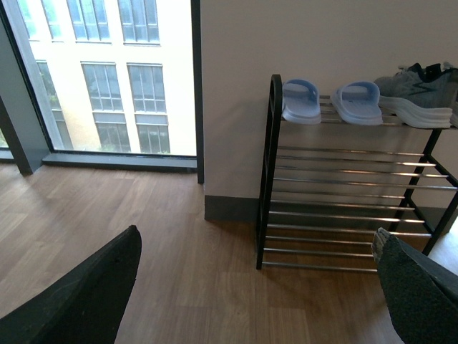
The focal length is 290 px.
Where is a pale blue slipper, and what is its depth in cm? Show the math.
Location: (355, 100)
Opposite edges: (334, 106), (378, 102)
Apparent span = √((378 - 334)² + (106 - 102)²) = 44 px
Real span ≈ 9.6 cm
Distance from the camera = focal length · real span / apparent span = 290 · 9.6 / 44 = 63.3 cm
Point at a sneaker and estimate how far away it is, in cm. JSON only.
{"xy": [420, 94], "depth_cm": 59.8}
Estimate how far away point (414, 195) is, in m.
0.955
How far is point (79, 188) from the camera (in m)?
1.201
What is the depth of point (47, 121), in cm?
140.7
